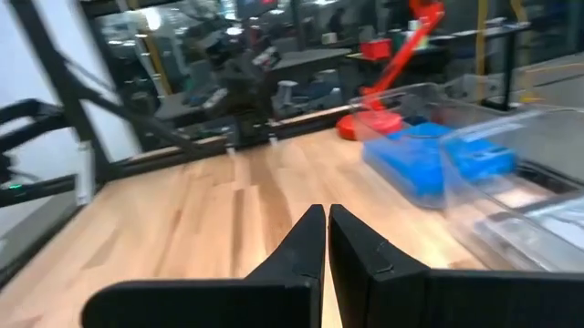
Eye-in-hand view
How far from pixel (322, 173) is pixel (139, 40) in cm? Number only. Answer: 357
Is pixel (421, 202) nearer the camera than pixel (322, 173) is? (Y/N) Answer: Y
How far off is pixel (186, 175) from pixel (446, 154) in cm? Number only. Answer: 53
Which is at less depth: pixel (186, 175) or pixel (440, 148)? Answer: pixel (440, 148)
